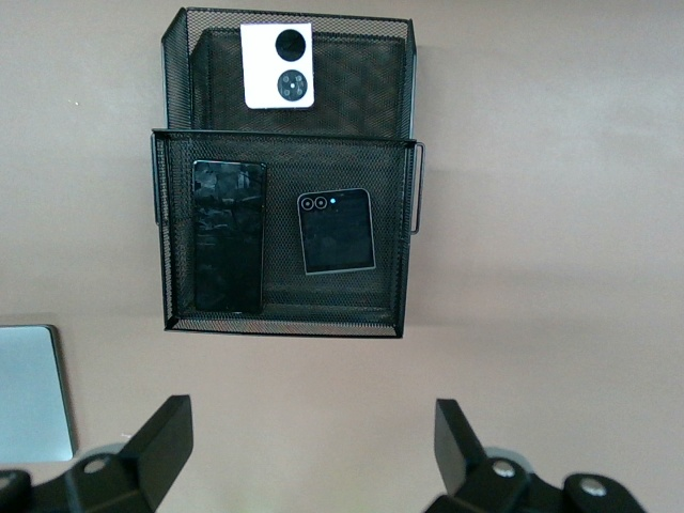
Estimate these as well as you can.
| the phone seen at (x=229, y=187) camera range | 41.2 centimeters |
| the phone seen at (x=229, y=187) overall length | 15.5 centimeters |
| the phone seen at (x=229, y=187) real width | 7.0 centimeters |
